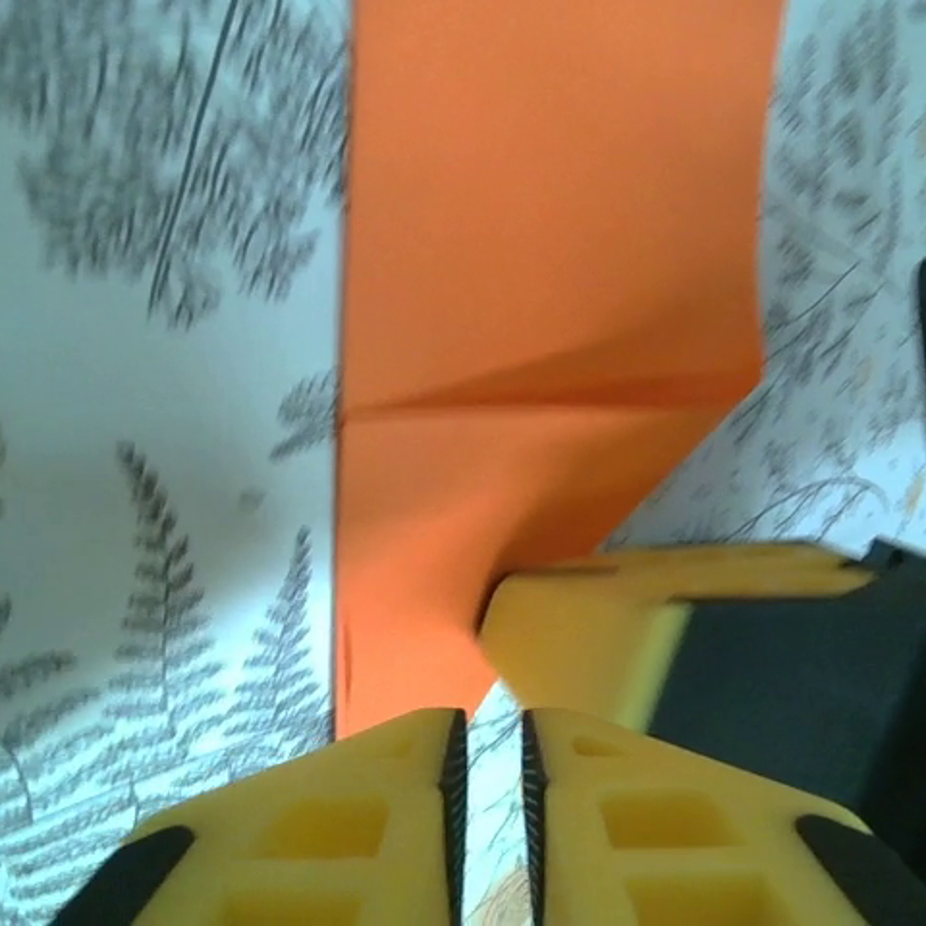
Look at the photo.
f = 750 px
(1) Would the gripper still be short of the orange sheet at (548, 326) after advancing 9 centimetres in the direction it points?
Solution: no
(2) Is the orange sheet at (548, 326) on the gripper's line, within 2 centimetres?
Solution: no
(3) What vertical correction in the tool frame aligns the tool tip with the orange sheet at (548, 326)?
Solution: 3.7 centimetres up
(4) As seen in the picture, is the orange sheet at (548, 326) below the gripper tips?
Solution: no
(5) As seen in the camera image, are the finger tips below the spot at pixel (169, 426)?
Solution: yes
